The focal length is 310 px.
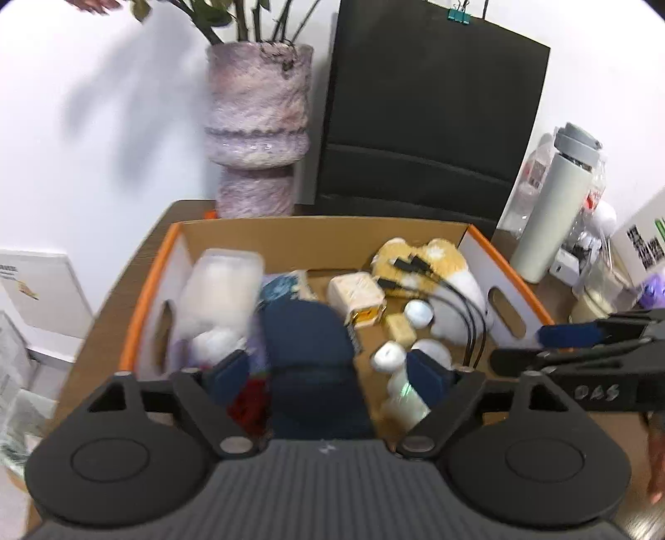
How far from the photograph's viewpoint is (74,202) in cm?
45.3

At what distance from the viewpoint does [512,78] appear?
0.261 metres

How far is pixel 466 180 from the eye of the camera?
352mm

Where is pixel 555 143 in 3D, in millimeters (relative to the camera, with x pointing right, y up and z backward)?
(301, 179, -302)

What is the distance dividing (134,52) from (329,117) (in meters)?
0.338

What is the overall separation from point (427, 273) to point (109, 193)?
546mm

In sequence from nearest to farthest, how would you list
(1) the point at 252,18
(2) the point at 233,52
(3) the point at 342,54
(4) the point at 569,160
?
(1) the point at 252,18 < (2) the point at 233,52 < (3) the point at 342,54 < (4) the point at 569,160

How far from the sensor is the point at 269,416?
0.183 m

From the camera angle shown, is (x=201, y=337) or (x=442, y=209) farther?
(x=442, y=209)

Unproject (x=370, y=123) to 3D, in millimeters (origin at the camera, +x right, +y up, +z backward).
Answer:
(46, 171, -313)

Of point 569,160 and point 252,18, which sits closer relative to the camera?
point 252,18

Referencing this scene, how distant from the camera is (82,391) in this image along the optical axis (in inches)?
7.46

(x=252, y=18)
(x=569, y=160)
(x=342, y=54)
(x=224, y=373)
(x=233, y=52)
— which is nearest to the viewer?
(x=224, y=373)

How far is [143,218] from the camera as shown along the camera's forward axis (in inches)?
19.41

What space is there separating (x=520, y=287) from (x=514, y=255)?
180 millimetres

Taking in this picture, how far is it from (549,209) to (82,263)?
88.7cm

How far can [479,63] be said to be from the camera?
0.853 feet

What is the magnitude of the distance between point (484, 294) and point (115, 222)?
62.4 centimetres

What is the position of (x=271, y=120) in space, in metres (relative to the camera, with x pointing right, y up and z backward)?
(-0.061, 0.167, -0.295)

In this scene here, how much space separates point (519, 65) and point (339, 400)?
1.304 feet

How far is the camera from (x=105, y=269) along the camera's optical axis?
0.563 meters

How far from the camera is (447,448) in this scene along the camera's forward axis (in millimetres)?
60
